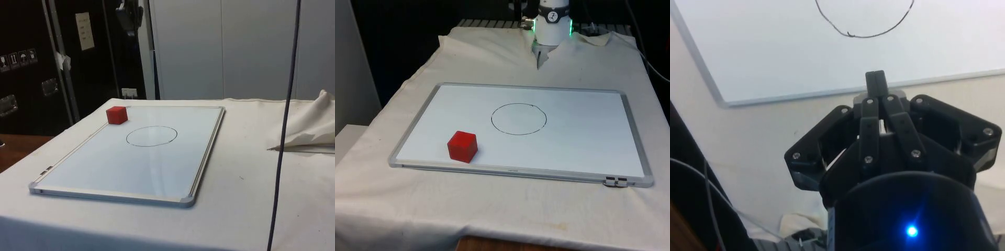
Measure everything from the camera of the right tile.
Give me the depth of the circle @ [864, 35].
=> ~51.9 cm
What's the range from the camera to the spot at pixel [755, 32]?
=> ~52.3 cm
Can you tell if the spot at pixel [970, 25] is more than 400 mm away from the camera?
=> yes
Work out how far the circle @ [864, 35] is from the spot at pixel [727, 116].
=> ~32.4 cm
